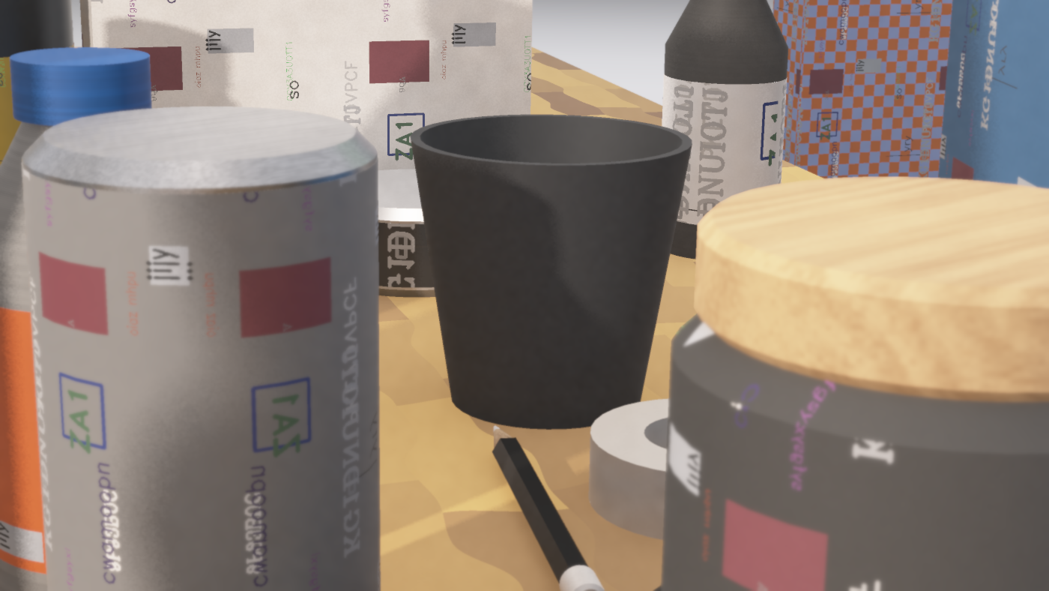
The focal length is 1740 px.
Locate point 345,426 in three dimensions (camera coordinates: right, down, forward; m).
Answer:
(-0.034, 0.025, 0.327)

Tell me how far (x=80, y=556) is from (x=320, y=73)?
0.425 m

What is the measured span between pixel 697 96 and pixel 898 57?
1970 millimetres

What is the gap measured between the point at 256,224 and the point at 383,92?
17.27 inches

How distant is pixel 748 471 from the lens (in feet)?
0.764

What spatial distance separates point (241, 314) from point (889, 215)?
4.59 inches

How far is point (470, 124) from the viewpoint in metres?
0.569

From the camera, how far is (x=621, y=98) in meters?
1.153

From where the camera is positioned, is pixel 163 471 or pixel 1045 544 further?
pixel 163 471

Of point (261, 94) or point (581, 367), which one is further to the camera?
point (261, 94)

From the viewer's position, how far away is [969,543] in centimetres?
22.0

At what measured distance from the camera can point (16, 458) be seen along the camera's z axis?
1.266 feet

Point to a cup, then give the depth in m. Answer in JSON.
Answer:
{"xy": [548, 259], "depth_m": 0.509}

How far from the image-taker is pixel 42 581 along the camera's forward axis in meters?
0.392

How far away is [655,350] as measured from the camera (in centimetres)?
61.2

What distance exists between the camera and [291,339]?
1.026 ft

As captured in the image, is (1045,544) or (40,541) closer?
(1045,544)

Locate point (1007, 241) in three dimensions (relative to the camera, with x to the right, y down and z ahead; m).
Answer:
(0.066, -0.007, 0.240)
